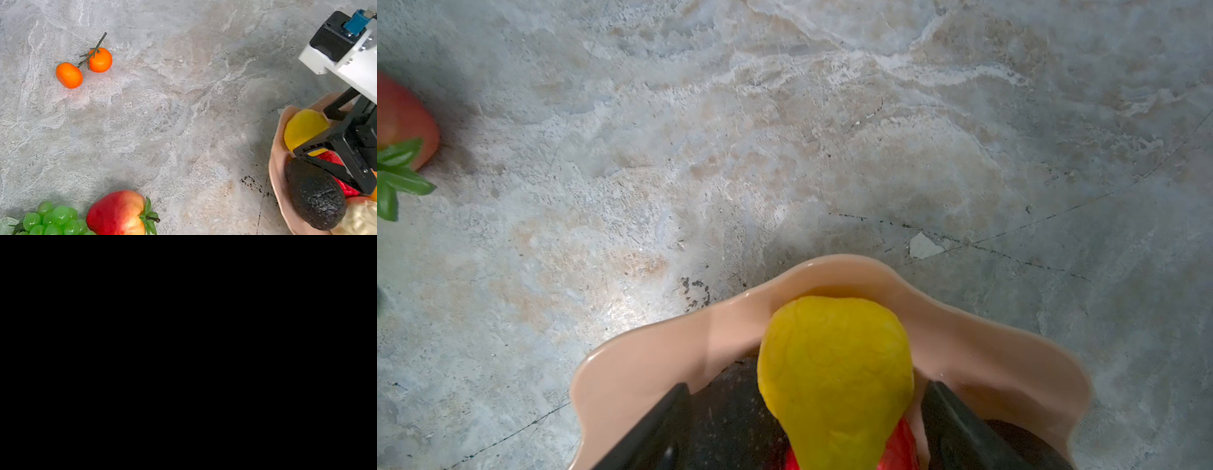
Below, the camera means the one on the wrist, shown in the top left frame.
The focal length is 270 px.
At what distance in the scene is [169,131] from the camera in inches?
16.31

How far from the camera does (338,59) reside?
26.4 cm

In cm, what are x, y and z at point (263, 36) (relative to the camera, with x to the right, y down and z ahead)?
(14.3, -15.1, 55.5)

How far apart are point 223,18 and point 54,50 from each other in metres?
0.338

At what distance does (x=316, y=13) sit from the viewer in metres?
0.623

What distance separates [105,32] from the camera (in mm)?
479

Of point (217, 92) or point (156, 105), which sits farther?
point (217, 92)

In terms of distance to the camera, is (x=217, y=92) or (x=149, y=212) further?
(x=217, y=92)

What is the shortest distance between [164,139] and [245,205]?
139 millimetres

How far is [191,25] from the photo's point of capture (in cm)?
53.1

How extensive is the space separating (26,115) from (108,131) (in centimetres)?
12.7

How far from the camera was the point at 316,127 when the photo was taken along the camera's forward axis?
0.362 m

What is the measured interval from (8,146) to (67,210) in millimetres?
145

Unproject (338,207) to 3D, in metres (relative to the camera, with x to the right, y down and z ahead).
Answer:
(0.165, 0.094, 0.336)

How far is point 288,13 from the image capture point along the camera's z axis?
604 millimetres

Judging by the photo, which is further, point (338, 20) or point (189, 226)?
point (189, 226)

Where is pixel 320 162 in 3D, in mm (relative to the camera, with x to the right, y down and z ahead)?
(157, 50, 360)

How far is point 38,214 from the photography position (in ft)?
0.946

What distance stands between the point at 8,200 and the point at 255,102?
0.394 metres

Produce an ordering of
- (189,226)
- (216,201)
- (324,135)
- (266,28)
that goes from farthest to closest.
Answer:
(266,28)
(216,201)
(189,226)
(324,135)

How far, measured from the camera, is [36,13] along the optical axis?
467 millimetres

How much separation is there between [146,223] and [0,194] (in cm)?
19.3

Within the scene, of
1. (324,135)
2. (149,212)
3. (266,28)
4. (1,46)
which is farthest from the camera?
(266,28)
